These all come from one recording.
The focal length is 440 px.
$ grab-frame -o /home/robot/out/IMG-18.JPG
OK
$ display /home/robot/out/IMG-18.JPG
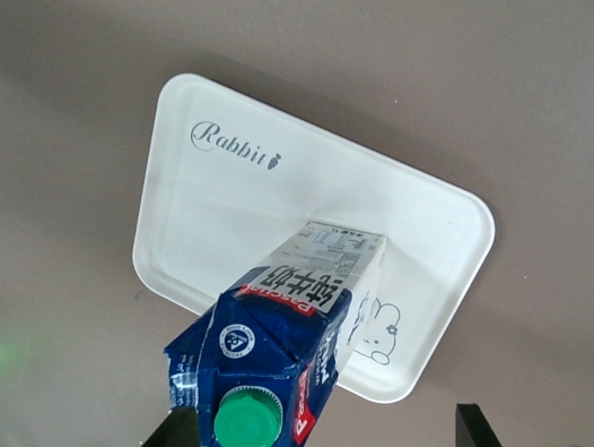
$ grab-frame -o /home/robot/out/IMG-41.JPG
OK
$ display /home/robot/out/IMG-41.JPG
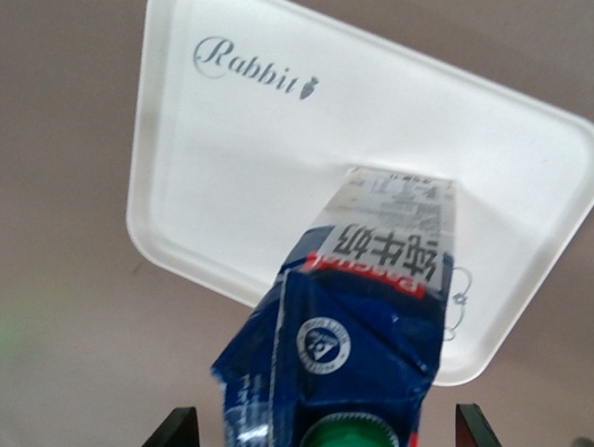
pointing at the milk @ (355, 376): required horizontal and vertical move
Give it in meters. Adjust 0.010m to the right and 0.026m up.
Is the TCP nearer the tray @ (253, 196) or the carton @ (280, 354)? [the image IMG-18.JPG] That would be the carton.
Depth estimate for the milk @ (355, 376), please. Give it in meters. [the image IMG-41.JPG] Close to 0.133m.
